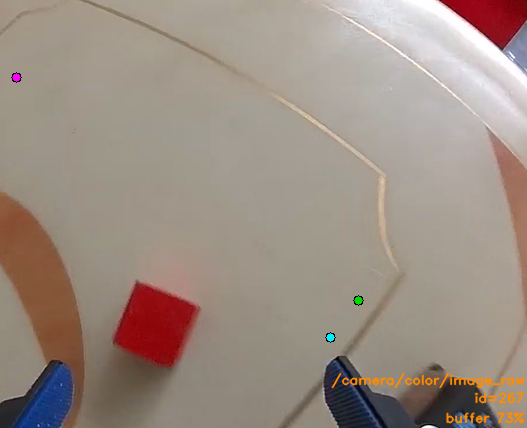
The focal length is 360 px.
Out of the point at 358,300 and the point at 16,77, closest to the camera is the point at 358,300.
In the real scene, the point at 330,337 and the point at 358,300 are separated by 2.4 centimetres, point to point.
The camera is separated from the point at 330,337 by 17.0 centimetres.
